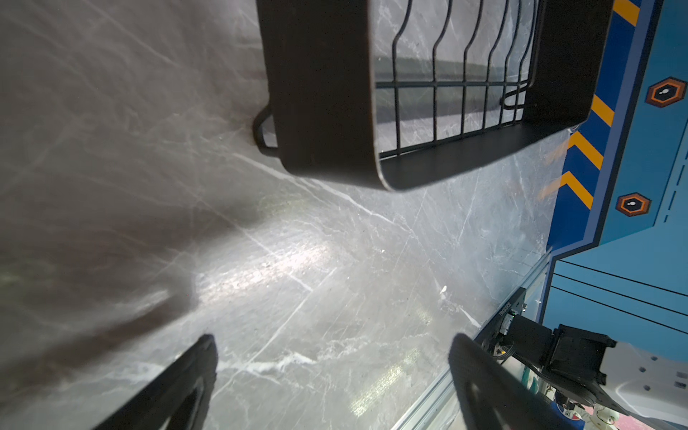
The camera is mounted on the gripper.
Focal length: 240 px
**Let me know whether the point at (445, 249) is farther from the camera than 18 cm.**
Yes

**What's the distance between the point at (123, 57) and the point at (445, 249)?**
26.4 cm

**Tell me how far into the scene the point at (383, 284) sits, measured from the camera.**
19.5 cm

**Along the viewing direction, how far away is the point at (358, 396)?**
20.4 cm

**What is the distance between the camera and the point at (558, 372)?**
35.9 cm

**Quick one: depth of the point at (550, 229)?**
60.2 cm

